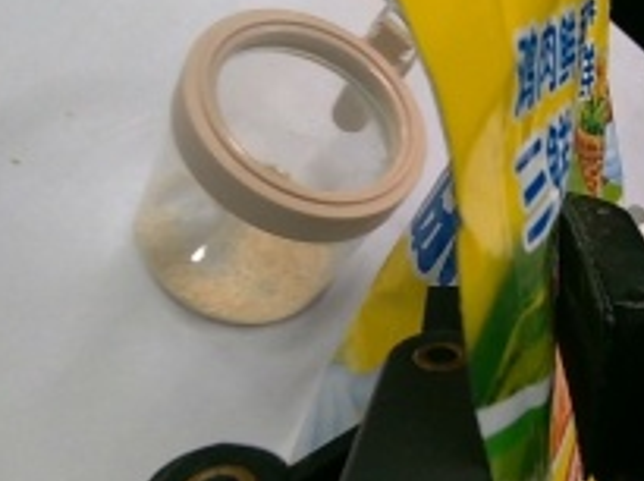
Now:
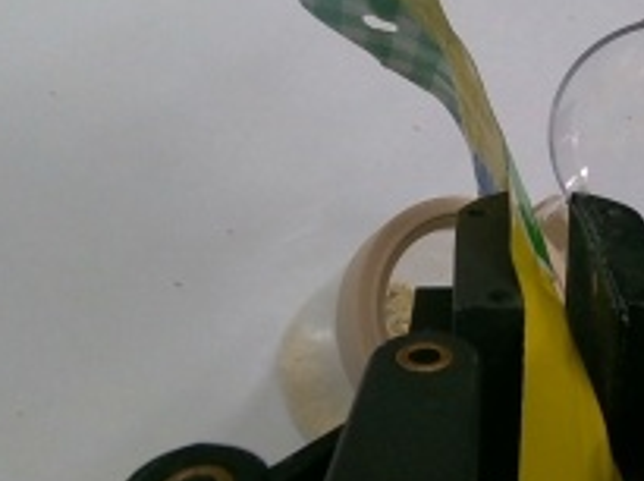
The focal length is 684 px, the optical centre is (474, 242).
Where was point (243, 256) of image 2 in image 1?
[84, 133]
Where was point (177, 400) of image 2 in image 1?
[24, 266]
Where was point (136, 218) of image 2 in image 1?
out of view
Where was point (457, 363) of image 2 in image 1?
on the gripper
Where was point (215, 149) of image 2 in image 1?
[41, 36]
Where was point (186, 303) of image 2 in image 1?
[25, 176]
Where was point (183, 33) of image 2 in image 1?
out of view
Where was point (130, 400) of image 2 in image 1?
out of view
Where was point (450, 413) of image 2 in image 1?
on the gripper
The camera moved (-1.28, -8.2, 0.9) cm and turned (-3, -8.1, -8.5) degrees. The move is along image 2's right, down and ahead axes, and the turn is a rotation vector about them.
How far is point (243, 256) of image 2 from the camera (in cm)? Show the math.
Match in image 1: (84, 133)
Lens distortion: small
Without the rotation = (84, 133) rotated by (3, 8.1, 8.5) degrees = (221, 58)
Shift in y = 58 - 256 = -198 px
Pixels from centre = 58 - 242 = -184 px
Depth = (focal length × move down - pixels from centre × move ahead) / shift = (684 × (-8.2) - (-184) × 0.9) / (-198) = (-5608.8 - (-165.6)) / (-198) = -5443.2 / (-198) = 27.5 cm
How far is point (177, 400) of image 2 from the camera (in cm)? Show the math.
Match in image 1: (24, 266)
Lens distortion: small
Without the rotation = (24, 266) rotated by (3, 8.1, 8.5) degrees = (154, 175)
Shift in y = 175 - 400 = -225 px
Pixels from centre = 175 - 242 = -67 px
Depth = (focal length × move down - pixels from centre × move ahead) / shift = (684 × (-8.2) - (-67) × 0.9) / (-225) = (-5608.8 - (-60.3)) / (-225) = -5548.5 / (-225) = 24.7 cm
